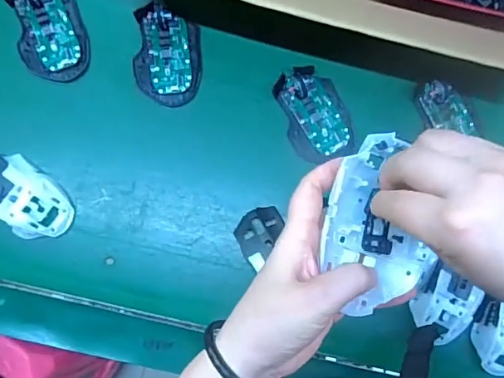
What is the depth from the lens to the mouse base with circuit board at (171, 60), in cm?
52.9
